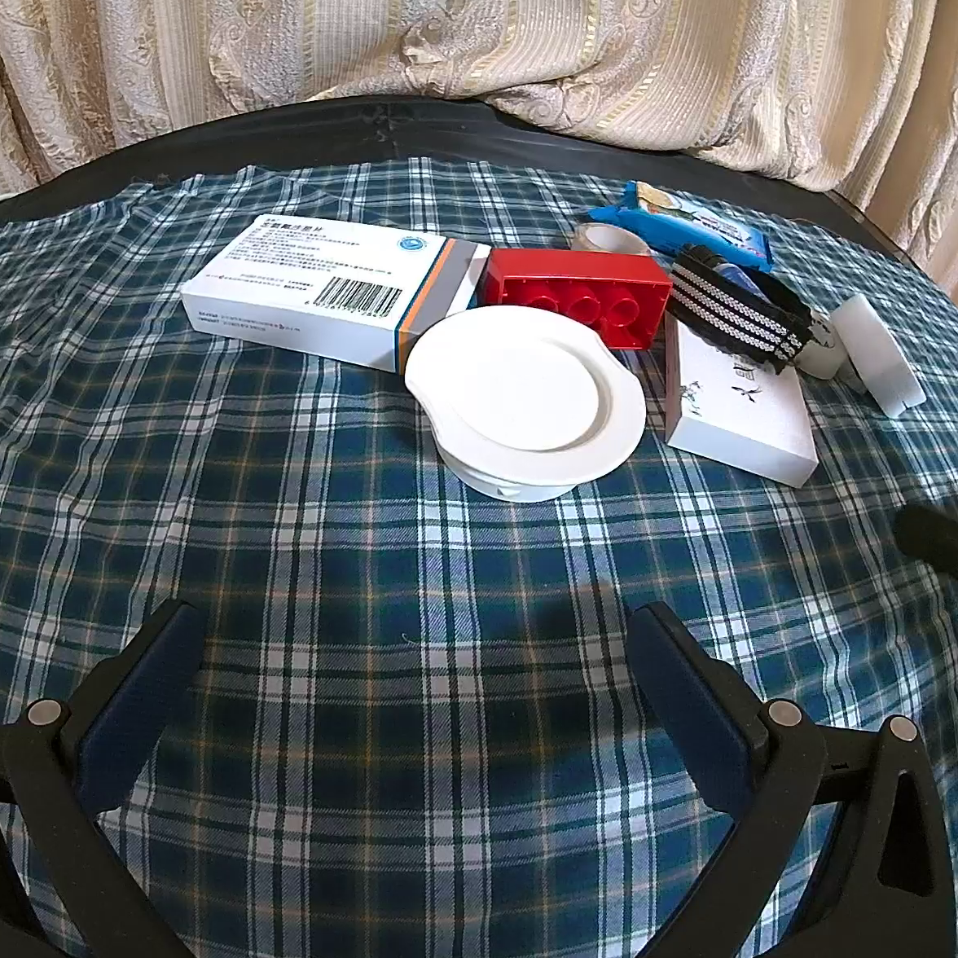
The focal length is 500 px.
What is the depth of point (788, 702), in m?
0.060
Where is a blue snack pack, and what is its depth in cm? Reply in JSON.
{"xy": [667, 219], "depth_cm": 21.1}
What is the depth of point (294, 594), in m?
0.119
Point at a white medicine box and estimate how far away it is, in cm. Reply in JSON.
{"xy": [740, 415], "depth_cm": 13.7}
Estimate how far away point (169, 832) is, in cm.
8.0
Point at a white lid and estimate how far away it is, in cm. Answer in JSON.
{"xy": [523, 393], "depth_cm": 13.4}
